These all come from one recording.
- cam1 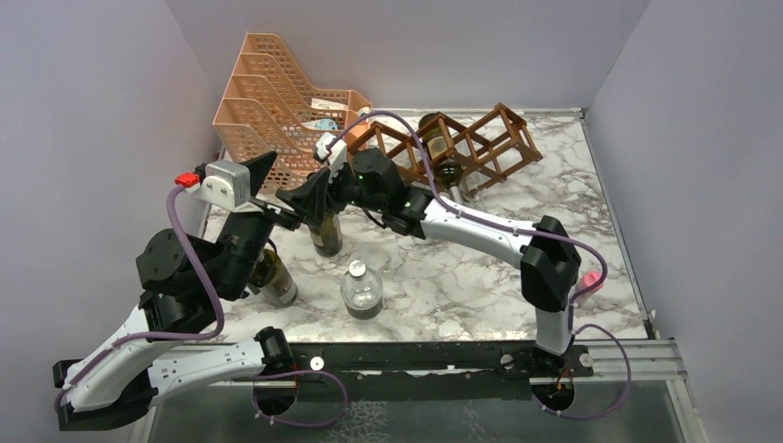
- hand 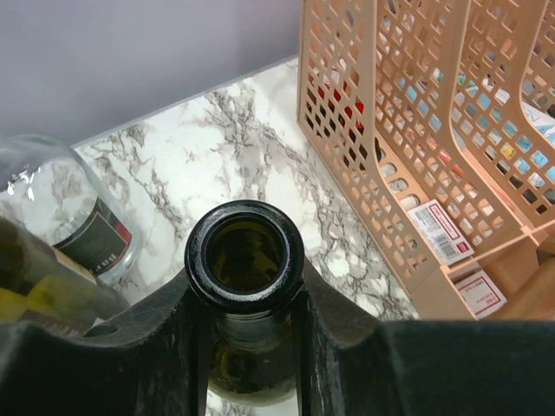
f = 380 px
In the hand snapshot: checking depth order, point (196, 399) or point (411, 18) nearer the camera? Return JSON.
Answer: {"result": "point (196, 399)"}
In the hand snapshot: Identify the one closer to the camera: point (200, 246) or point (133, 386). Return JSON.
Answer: {"result": "point (133, 386)"}
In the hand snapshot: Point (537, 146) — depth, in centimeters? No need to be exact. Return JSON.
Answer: {"result_cm": 36}
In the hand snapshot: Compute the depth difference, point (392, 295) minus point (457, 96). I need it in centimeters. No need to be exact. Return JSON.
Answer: {"result_cm": -6}
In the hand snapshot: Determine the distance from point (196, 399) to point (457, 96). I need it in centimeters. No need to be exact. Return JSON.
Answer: {"result_cm": 45}
